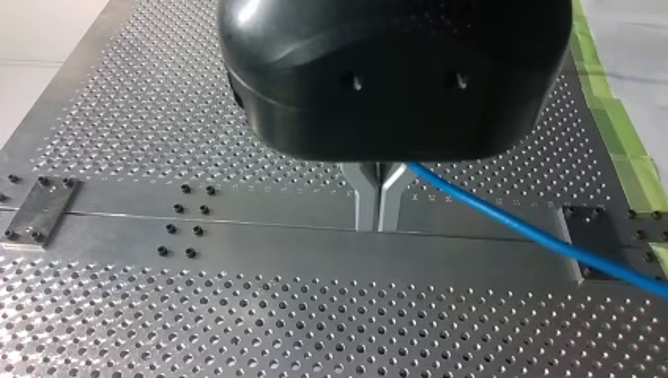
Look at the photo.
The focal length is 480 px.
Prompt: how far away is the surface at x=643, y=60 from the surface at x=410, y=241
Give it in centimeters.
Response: Roughly 54.9 cm

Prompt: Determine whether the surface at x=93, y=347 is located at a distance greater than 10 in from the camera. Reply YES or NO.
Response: YES

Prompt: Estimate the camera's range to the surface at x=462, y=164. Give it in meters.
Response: Roughly 0.611 m

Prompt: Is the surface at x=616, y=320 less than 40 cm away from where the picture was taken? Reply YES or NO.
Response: NO

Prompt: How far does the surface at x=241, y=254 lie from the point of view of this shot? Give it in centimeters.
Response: Roughly 52.0 cm

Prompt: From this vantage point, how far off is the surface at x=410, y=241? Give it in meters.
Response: Roughly 0.534 m

